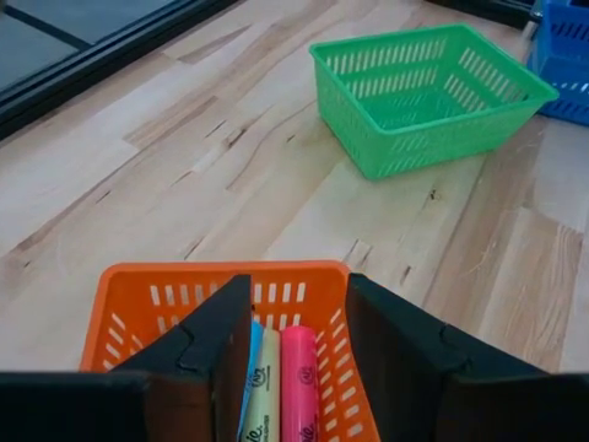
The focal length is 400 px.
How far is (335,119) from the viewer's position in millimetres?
315

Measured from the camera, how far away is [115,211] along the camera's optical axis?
0.262 meters

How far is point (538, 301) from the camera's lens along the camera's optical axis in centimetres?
25.3

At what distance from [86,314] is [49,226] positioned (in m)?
0.074

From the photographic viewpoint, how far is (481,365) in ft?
0.204

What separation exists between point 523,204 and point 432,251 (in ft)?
0.299

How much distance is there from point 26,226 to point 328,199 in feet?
0.671

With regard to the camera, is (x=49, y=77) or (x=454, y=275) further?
(x=49, y=77)

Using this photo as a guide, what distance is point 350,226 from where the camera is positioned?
27.5 centimetres

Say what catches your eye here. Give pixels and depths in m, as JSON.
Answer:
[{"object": "pink marker", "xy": [298, 387], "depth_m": 0.185}, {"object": "yellow marker", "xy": [269, 387], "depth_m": 0.183}, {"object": "orange bin", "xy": [127, 312], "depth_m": 0.179}]

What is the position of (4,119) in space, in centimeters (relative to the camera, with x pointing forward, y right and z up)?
(29.1, -22.6, 7.9)

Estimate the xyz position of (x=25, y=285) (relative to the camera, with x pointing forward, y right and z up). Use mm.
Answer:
(222, -159, -38)

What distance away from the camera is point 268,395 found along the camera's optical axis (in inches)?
7.11

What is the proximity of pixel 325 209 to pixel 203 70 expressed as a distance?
0.198 meters

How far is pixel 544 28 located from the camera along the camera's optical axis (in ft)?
1.213

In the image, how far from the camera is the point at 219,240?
0.843 ft

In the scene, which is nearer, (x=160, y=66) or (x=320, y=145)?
(x=320, y=145)

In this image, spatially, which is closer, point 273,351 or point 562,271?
point 273,351
